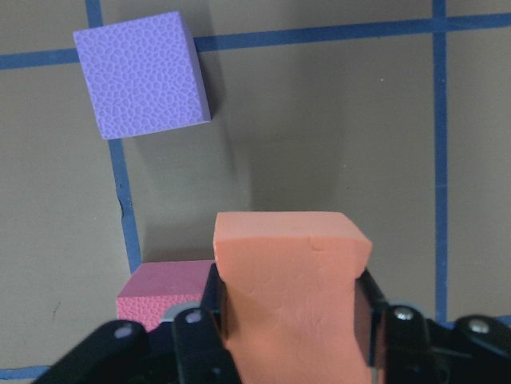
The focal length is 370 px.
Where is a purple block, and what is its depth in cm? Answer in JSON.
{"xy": [140, 68], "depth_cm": 20.3}
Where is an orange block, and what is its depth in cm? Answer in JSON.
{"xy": [290, 266], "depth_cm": 13.8}
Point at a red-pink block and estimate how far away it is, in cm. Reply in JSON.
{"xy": [158, 286], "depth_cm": 24.3}
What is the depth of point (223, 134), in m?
0.273
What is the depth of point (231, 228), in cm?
14.5
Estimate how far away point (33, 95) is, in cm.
26.2
